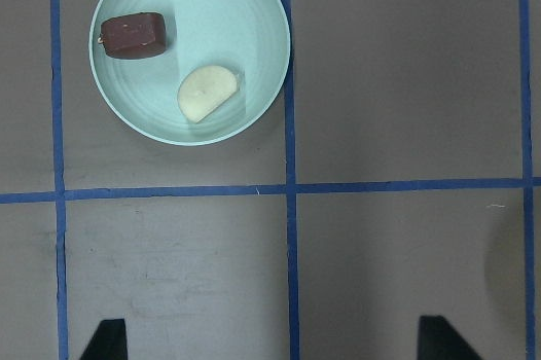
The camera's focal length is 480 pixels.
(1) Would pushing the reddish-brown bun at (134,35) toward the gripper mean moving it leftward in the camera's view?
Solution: No
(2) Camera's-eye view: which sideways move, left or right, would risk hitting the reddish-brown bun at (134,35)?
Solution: Left
